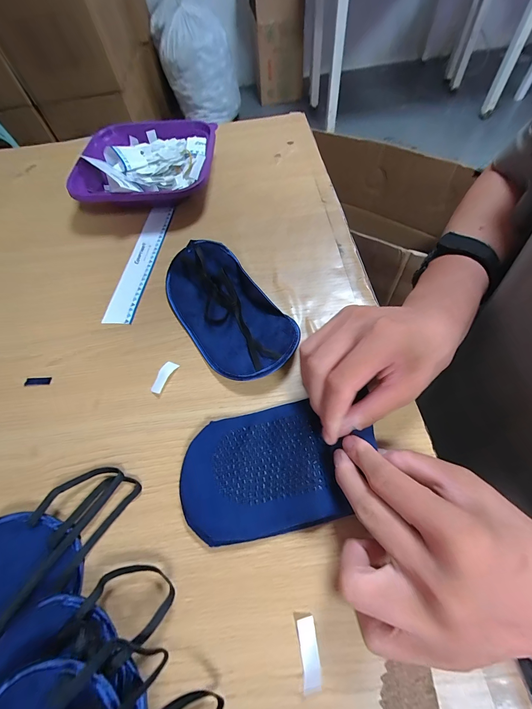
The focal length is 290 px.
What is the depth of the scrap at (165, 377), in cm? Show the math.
Opposite edges: (173, 362), (152, 393)
Physical span ≈ 3.5 cm
Span in the image = √((173 − 152)² + (393 − 362)²) = 37 px
Depth = focal length × physical span / span in the image = 290 × 3.5 / 37 = 27.4 cm
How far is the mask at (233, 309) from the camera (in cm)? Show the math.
Opposite edges: (173, 258), (277, 370)
Physical span ≈ 15.5 cm
Span in the image = √((277 − 173)² + (370 − 258)²) = 153 px
Depth = focal length × physical span / span in the image = 290 × 15.5 / 153 = 29.4 cm
